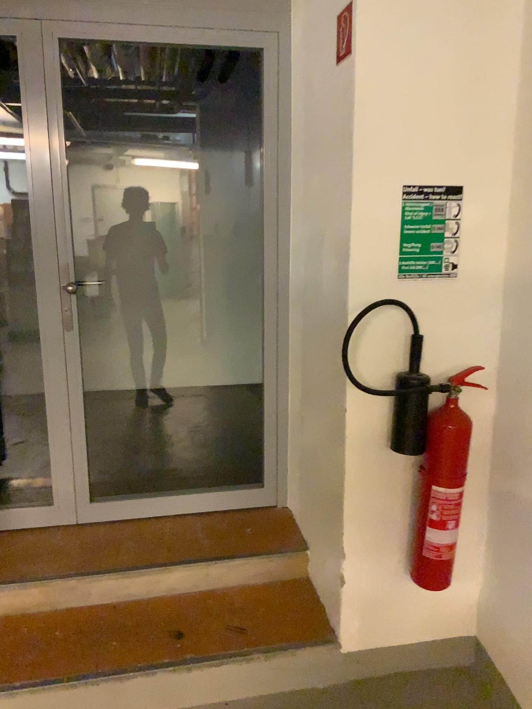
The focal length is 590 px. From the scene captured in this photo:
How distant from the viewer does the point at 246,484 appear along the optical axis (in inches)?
110

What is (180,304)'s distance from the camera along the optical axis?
470 centimetres

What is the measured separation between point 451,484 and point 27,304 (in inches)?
146

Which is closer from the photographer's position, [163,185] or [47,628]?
[47,628]

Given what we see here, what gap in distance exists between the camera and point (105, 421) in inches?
166

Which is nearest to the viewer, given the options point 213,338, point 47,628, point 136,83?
point 47,628

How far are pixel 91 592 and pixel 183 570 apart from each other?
1.14ft

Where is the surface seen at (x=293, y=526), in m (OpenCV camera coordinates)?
(0.12, 0.78, 2.56)

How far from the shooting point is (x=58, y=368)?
8.20 ft

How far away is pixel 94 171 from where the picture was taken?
441 centimetres

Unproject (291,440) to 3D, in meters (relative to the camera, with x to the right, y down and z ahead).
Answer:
(0.11, 0.41, 2.60)

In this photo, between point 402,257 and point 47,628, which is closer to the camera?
point 402,257

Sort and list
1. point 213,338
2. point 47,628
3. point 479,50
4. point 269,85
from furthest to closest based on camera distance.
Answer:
point 213,338
point 269,85
point 47,628
point 479,50

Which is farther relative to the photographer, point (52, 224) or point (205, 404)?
point (205, 404)

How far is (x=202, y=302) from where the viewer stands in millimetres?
4727

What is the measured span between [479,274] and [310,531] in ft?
3.81

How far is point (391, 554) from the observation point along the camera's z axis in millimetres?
2035

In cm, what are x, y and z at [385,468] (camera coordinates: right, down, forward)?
(40, 40, 196)

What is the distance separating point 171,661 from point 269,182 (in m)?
1.87

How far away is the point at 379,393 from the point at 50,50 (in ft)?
5.78

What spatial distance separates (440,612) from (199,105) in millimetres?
3756

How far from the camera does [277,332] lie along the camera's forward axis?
2604 mm

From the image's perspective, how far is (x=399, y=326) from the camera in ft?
6.18
